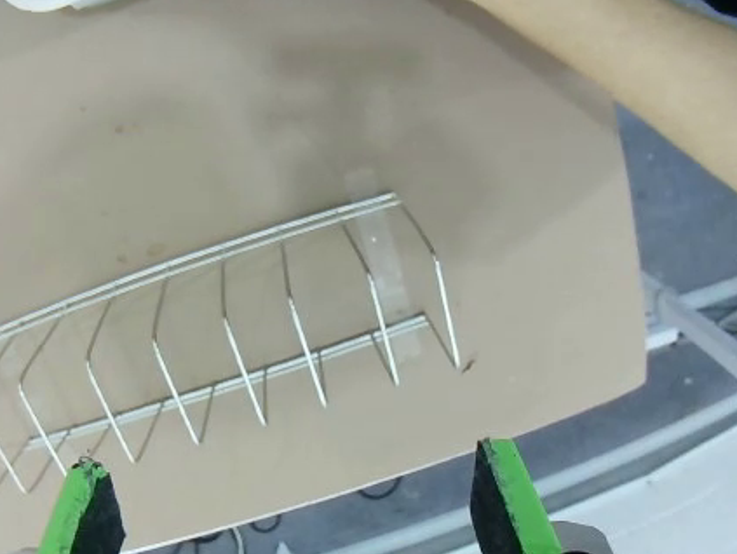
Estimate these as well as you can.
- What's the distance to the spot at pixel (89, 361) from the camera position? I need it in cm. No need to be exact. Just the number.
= 40
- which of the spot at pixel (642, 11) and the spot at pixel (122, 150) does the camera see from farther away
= spot at pixel (122, 150)
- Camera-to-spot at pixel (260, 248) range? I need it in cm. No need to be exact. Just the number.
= 39
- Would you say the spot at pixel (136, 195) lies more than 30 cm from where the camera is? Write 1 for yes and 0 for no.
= 1
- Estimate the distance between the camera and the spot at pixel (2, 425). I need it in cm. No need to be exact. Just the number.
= 40
